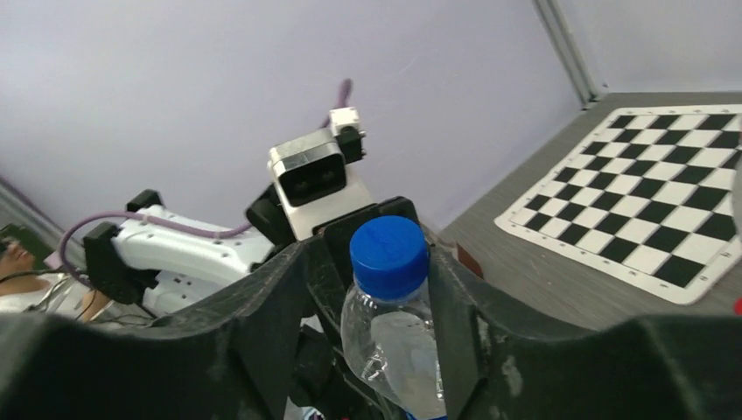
> Is the width of the blue cap @ (390, 262) shorter than 0.012 metres? Write 1 for yes and 0 for no.
0
> To reach the bottle in this image, which way should the blue cap @ (390, 262) go vertically?
down
